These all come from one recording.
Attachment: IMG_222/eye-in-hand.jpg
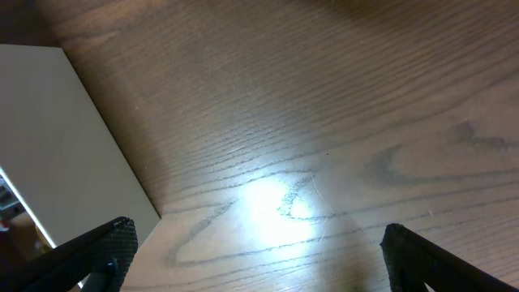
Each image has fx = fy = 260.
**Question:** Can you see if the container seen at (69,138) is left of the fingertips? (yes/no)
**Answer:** Yes

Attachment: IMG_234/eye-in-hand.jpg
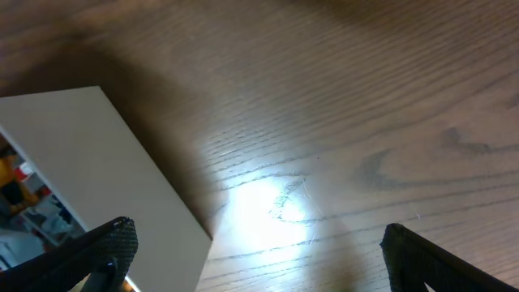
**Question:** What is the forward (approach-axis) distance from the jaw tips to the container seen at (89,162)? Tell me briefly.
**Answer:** 9.2 cm more.

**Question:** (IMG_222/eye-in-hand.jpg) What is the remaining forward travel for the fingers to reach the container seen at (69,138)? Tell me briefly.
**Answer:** Approx. 11.3 cm.

